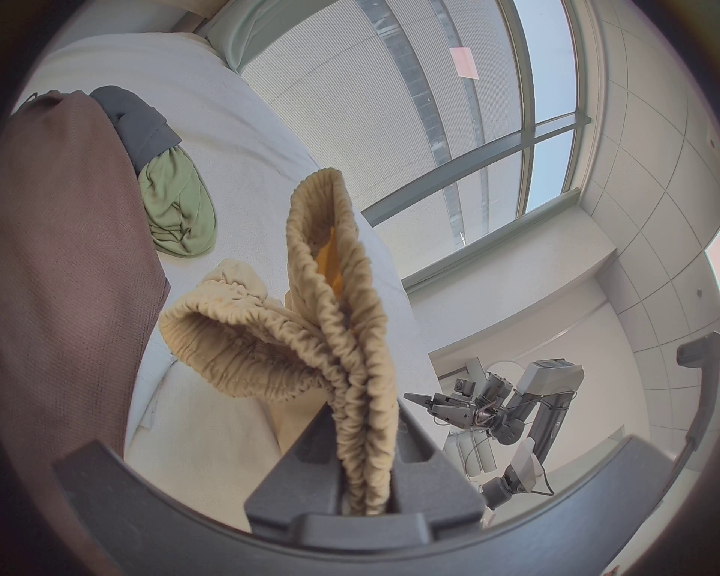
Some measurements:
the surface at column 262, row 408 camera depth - 7.0 in
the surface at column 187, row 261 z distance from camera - 6.6 in
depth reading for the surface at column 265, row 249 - 11.6 in
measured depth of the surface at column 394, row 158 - 46.7 in
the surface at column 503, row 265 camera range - 72.0 in
